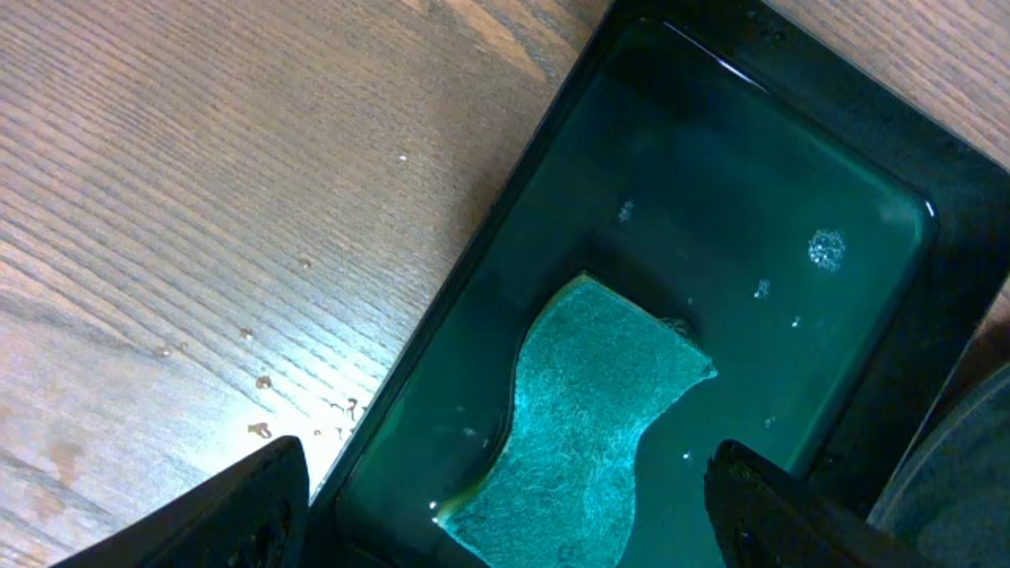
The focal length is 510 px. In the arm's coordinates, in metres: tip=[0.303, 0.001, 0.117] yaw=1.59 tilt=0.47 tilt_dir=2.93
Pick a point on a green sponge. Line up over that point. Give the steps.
Green sponge: pixel (608, 365)
Going straight down, the gripper lands at: (473, 362)
Error right in the picture ≈ 0.051 m
Error up in the picture ≈ 0.002 m
Picture right, in the arm's axes = (cos(yaw), sin(yaw)) = (cos(1.59), sin(1.59)) = (-0.019, 1.000)
Picture up, in the arm's axes = (-sin(yaw), cos(yaw)) = (-1.000, -0.019)
Move = error right · picture right + error up · picture up = 0.051 · (-0.019, 1.000) + 0.002 · (-1.000, -0.019) = (-0.003, 0.051) m
New position = tip + move = (0.303, 0.001) + (-0.003, 0.051) = (0.300, 0.052) m
Length of the move = √((-0.003)² + 0.051²) = 0.051 m
Lined up before moving (within 0.02 m)? 0.051 ≥ 0.02, so no
